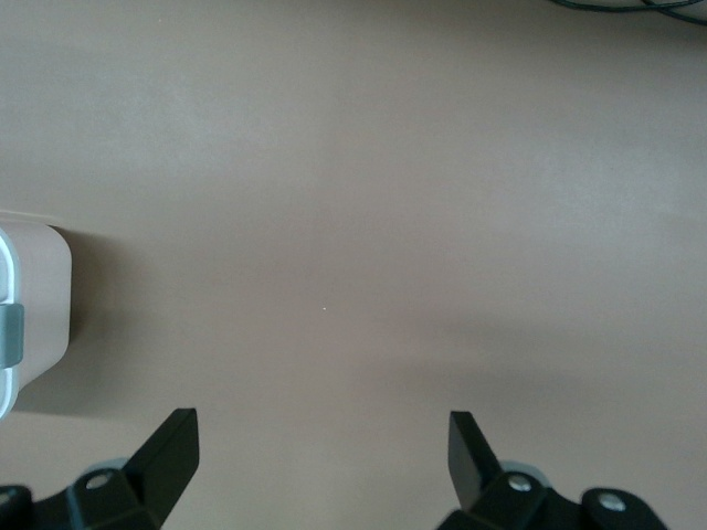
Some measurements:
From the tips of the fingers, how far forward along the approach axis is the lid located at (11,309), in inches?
Roughly 10.2 inches ahead of the tips.

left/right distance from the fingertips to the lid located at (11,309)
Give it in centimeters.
It's 32.8 centimeters left.

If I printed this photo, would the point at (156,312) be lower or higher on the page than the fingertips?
In the photo, the point at (156,312) appears higher than the fingertips.

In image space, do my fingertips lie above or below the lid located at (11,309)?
The fingertips appear below the lid located at (11,309) in the frame.

